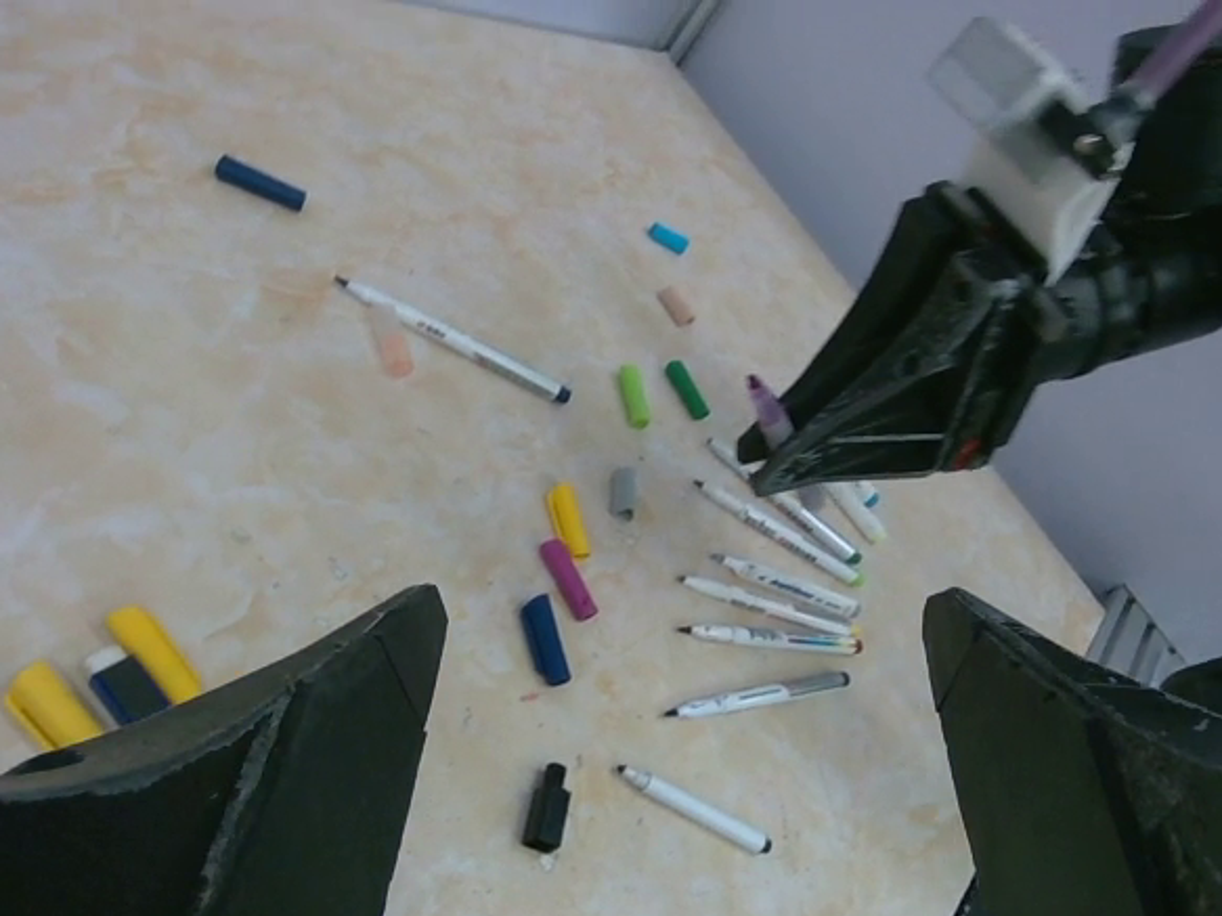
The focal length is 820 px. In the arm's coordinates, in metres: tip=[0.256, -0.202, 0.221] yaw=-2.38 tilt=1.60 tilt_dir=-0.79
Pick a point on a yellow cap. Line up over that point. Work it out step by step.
Yellow cap: at (560, 502)
Going straight down, the gripper lands at: (375, 898)
Gap right in the picture ≈ 0.042 m
Gap up in the picture ≈ 0.195 m
Picture right, in the arm's axes = (cos(yaw), sin(yaw)) = (cos(-2.38), sin(-2.38)) = (-0.724, -0.690)
Picture up, in the arm's axes = (-sin(yaw), cos(yaw)) = (0.690, -0.724)
Move = gap right × picture right + gap up × picture up = 0.042 × (-0.724, -0.690) + 0.195 × (0.690, -0.724) = (0.104, -0.170) m
Target = tip + move = (0.256, -0.202) + (0.104, -0.170) = (0.360, -0.372) m
Length of the move = √(0.104² + (-0.170)²) = 0.199 m
Lined up before moving (within 0.02 m)? 0.199 ≥ 0.02, so no
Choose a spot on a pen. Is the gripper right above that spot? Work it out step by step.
Pen: at (434, 330)
Going straight down, the gripper lands at: (375, 898)
Gap right in the picture ≈ -0.044 m (measured parallel to the ground, though from here the point appears right of the landing spot)
Gap up in the picture ≈ 0.271 m
Picture right, in the arm's axes = (cos(yaw), sin(yaw)) = (cos(-2.38), sin(-2.38)) = (-0.724, -0.690)
Picture up, in the arm's axes = (-sin(yaw), cos(yaw)) = (0.690, -0.724)
Move = gap right × picture right + gap up × picture up = -0.044 × (-0.724, -0.690) + 0.271 × (0.690, -0.724) = (0.219, -0.166) m
Target = tip + move = (0.256, -0.202) + (0.219, -0.166) = (0.475, -0.368) m
Length of the move = √(0.219² + (-0.166)²) = 0.275 m
Lined up (within 0.02 m)? 0.275 ≥ 0.02, so no
